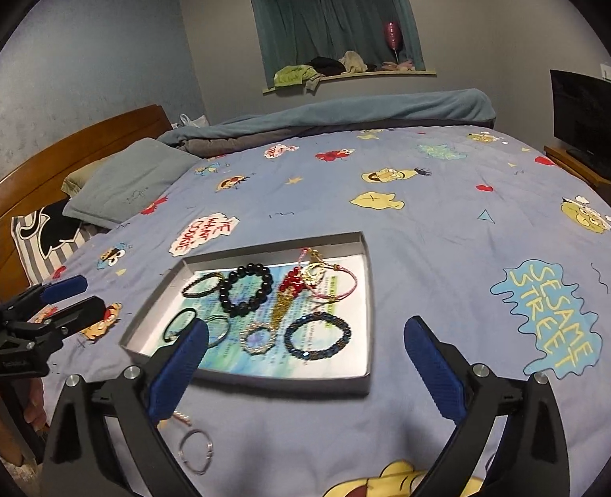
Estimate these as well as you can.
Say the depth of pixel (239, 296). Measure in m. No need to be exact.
Looks like 0.31 metres.

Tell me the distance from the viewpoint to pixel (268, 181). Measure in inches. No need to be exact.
It's about 26 inches away.

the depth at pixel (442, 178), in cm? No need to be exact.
45 centimetres.

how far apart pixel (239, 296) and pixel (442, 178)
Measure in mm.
Somewhere around 454 millimetres.

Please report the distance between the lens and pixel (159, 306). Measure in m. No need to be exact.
Pixel (159, 306) sits about 0.31 metres away.

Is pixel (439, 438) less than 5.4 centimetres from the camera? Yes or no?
no

